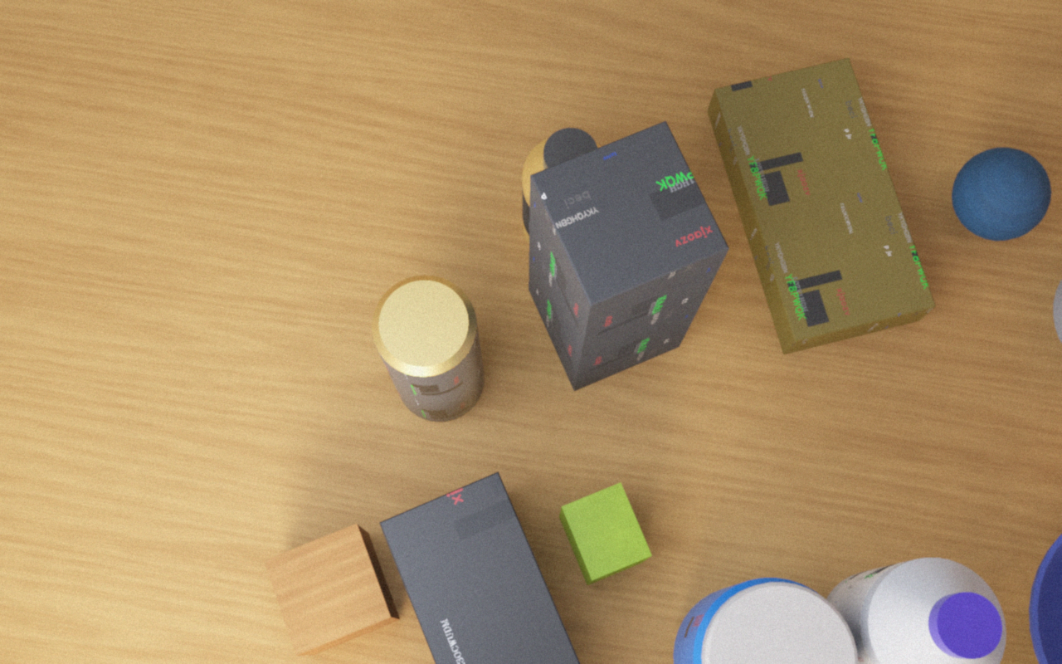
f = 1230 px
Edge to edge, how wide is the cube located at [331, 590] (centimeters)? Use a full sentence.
A grasp on the cube located at [331, 590] requires a jaw opening of about 5.8 cm.
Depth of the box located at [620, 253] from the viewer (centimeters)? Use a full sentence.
From the lens, the box located at [620, 253] is about 56.6 cm away.
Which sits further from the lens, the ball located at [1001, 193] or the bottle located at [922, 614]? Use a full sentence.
As for the bottle located at [922, 614] and the ball located at [1001, 193], the farther away is the ball.
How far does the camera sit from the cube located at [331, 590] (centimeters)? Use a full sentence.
From the lens, the cube located at [331, 590] is about 66.0 cm away.
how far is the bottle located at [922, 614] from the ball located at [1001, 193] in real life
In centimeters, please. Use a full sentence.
The vector from the ball located at [1001, 193] to the bottle located at [922, 614] has a length of 27.1 cm.
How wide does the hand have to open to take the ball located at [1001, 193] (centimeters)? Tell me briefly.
Edge to edge, the ball located at [1001, 193] spans 5.5 cm.
